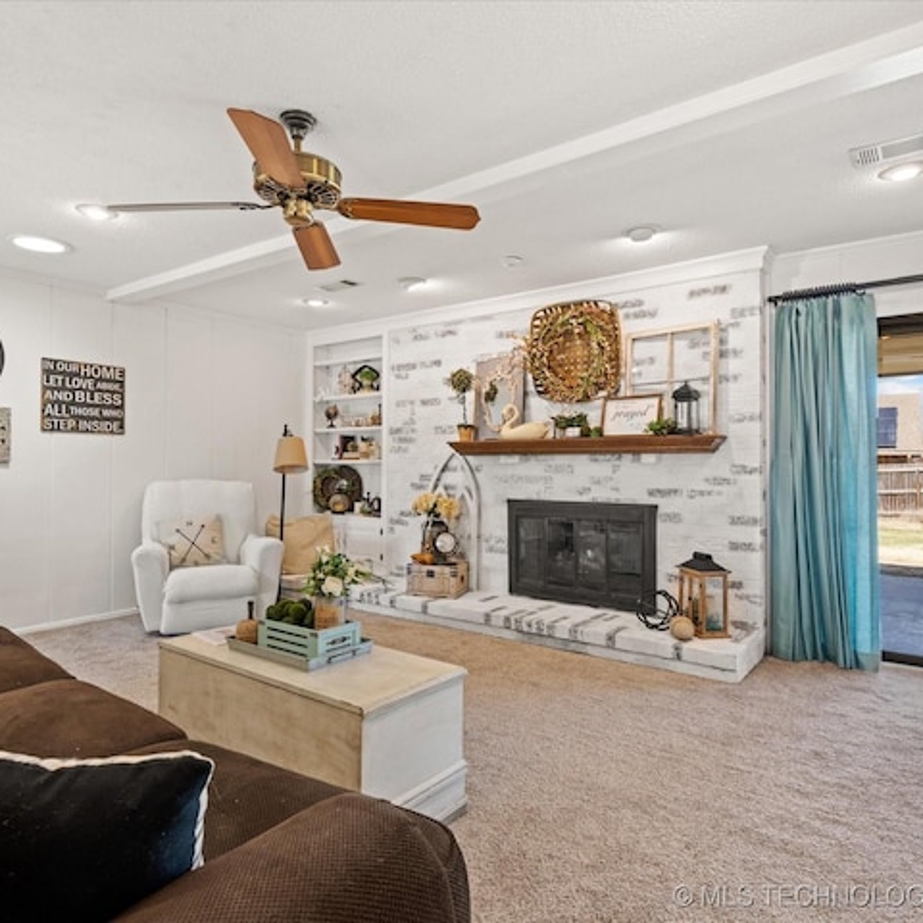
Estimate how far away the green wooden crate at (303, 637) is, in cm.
241.8
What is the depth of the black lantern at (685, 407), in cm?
427.0
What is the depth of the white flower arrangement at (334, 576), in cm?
249.6
